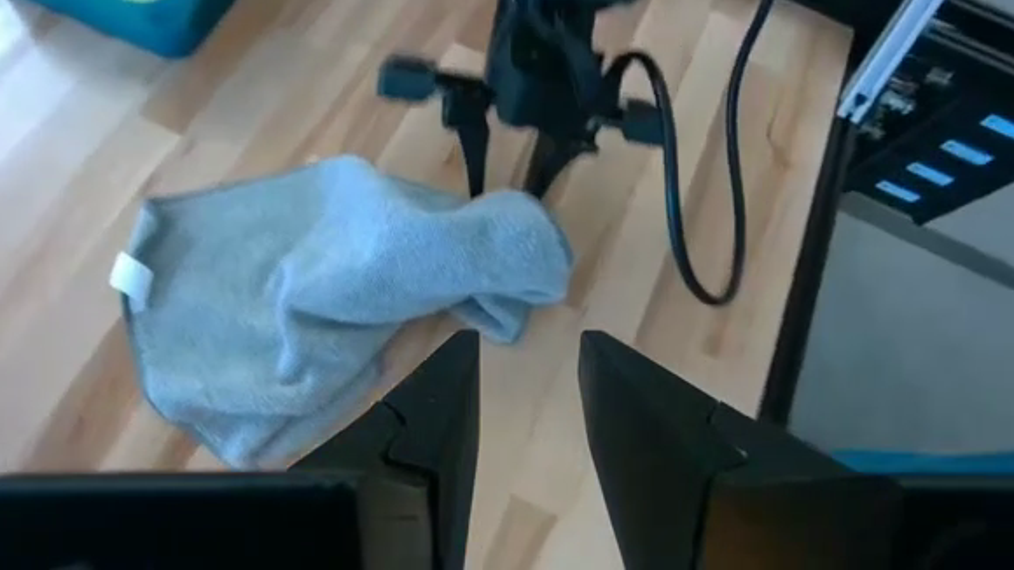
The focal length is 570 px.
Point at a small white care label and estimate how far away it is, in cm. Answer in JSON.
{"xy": [130, 278], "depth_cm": 34.9}
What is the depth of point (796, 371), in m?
0.391
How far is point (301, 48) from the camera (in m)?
0.438
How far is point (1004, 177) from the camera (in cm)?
55.5
